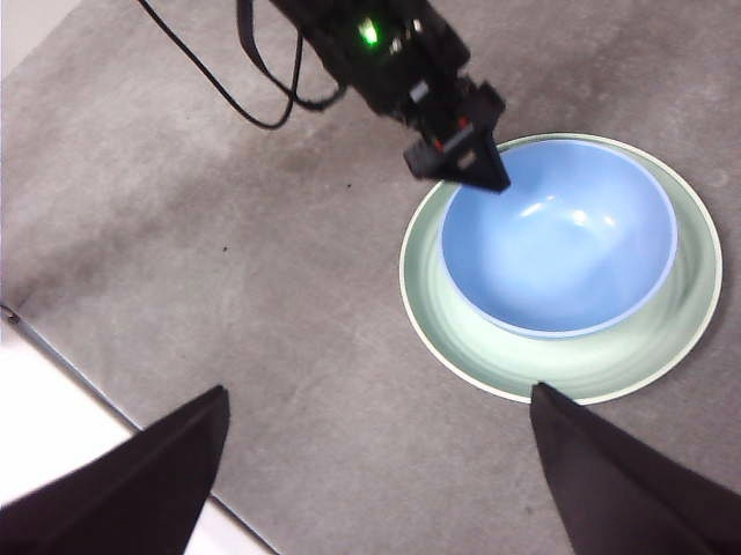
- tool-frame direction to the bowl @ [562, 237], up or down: Down.
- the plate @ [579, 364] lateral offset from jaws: Right: 12.6 cm.
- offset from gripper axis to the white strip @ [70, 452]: Left: 24.2 cm and down: 20.5 cm.
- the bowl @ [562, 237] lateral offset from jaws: Right: 13.1 cm.
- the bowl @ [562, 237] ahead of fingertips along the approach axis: 25.6 cm.
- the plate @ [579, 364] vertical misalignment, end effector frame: Down: 10.0 cm.
